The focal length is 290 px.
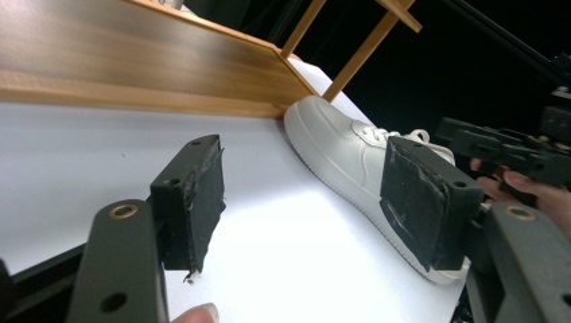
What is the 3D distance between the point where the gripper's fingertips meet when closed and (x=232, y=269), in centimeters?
12.5

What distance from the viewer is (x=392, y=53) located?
1.277 meters

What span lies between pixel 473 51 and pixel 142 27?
3.857 feet

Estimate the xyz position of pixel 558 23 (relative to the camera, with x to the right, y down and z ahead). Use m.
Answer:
(0.886, -0.450, 0.948)

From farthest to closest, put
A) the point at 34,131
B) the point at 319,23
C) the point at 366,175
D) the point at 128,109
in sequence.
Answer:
1. the point at 319,23
2. the point at 366,175
3. the point at 128,109
4. the point at 34,131

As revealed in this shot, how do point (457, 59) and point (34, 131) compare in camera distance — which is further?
point (457, 59)

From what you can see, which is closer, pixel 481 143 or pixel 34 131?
pixel 34 131

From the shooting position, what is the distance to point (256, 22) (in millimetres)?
1811

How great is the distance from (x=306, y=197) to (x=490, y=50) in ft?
3.708

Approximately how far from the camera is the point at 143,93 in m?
0.256

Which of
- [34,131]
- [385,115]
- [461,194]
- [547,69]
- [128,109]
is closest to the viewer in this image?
[461,194]

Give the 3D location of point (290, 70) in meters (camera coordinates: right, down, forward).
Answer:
(0.009, -0.173, 0.554)

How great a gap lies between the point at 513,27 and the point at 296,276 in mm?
1249

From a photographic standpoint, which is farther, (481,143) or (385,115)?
(385,115)

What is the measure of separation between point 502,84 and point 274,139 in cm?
108.4

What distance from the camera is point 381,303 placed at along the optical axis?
10.15 inches

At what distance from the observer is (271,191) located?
27.8cm

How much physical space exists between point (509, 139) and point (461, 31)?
39.74 inches

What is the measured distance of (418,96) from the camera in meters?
1.225

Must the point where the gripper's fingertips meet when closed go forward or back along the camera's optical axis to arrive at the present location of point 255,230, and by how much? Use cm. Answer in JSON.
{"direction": "forward", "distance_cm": 12.5}

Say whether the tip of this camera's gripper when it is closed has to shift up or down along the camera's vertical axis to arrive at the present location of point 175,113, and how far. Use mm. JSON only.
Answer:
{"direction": "up", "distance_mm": 41}

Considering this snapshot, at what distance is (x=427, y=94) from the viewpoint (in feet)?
3.937

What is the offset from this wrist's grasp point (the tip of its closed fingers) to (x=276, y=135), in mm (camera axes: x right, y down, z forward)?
(-16, -28, 252)

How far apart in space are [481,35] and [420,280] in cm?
111.6

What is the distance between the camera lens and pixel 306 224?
27.5cm

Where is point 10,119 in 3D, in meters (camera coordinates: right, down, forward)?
(-0.171, -0.027, 0.180)

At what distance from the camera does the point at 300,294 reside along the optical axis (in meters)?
0.215
